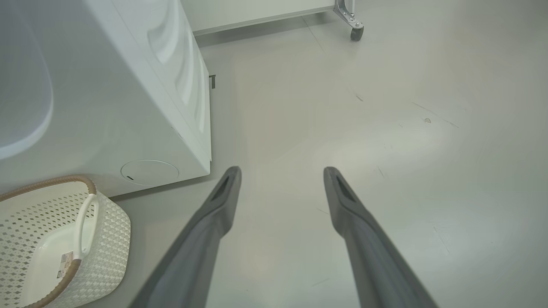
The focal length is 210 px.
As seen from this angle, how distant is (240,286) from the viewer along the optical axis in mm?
416

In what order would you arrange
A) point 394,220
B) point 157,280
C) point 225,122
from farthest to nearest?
1. point 225,122
2. point 394,220
3. point 157,280

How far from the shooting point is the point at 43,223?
465 mm

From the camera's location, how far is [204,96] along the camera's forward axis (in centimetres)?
65.4

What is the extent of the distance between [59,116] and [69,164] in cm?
12.6

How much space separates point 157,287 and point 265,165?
20.32 inches

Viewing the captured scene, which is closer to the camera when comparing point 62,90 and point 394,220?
point 62,90

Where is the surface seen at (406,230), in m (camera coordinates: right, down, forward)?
(0.286, 0.133, 0.445)

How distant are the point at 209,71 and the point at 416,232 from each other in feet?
2.858

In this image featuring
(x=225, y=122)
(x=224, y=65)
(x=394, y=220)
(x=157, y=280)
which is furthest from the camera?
(x=224, y=65)

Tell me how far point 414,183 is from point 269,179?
359 millimetres

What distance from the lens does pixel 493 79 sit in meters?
0.676

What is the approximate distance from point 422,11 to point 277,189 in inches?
45.91

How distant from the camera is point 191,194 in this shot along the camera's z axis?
1.768 feet

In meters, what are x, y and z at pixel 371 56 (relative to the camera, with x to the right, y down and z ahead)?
(0.373, -0.440, 0.798)

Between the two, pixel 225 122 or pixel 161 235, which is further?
pixel 225 122

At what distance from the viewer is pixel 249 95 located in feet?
2.415

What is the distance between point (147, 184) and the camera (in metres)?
0.498

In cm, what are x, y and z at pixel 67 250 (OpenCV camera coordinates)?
(-49.3, 19.2, 46.9)

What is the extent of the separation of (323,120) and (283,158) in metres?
0.185

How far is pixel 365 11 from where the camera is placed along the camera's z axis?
100.7 cm

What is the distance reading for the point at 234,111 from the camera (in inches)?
27.48

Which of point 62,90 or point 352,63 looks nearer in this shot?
point 62,90
